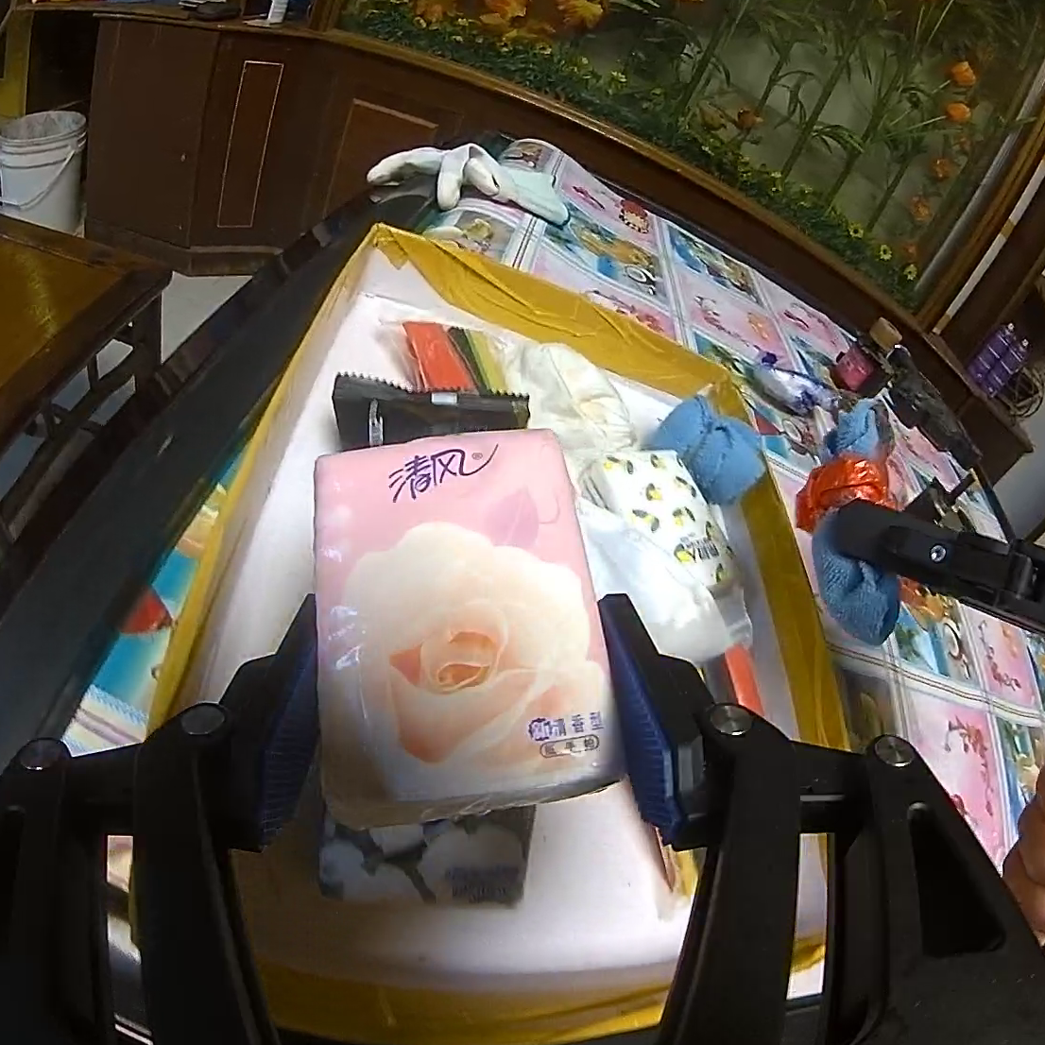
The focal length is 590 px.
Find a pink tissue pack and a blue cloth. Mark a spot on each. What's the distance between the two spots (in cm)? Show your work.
Pink tissue pack: pixel (465, 670), depth ≈ 9.6 cm
Blue cloth: pixel (717, 448), depth ≈ 26.9 cm
Difference in the image plane ≈ 13.1 cm
Depth difference = 26.9 − 9.6 = 17.3 cm
Total distance = √(difference in the image plane² + depth difference²) = √(13.1² + 17.3²) = 21.7 cm
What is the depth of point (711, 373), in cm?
32.9
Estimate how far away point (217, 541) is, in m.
0.14
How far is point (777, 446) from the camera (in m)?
0.39
